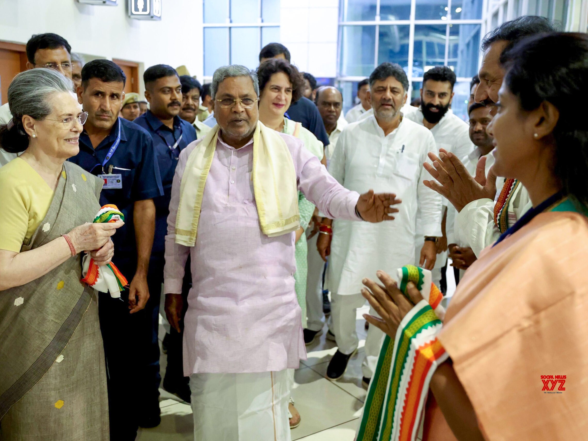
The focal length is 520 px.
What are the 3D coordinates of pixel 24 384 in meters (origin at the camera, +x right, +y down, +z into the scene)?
(-0.90, 0.55, 1.75)

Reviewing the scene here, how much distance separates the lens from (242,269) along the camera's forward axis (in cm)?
207

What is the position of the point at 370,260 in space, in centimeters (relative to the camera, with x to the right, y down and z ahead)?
(47, 25, 319)

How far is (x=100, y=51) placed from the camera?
28.7 feet

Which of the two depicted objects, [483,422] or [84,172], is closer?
[483,422]

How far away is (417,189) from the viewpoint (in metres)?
3.18

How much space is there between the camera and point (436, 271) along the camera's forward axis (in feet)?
12.4

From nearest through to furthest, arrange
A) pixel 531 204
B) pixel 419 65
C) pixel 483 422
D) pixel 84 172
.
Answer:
pixel 483 422
pixel 531 204
pixel 84 172
pixel 419 65

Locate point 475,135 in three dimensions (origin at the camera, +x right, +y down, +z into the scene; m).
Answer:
(1.18, -0.55, 3.38)

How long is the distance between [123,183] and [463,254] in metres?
1.46

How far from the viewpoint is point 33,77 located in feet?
5.95

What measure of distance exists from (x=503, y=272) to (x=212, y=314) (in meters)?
1.36

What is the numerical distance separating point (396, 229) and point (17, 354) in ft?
6.92

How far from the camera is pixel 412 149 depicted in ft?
10.2

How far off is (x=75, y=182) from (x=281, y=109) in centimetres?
138

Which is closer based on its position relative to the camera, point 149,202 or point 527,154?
point 527,154

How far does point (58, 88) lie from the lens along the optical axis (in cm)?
185

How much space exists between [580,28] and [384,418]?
5.44 metres

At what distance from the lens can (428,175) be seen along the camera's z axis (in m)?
3.13

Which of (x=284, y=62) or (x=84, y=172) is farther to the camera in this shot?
(x=284, y=62)

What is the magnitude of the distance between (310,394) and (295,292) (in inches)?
43.2

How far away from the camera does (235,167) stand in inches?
85.2

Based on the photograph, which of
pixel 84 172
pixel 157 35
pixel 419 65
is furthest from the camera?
pixel 419 65
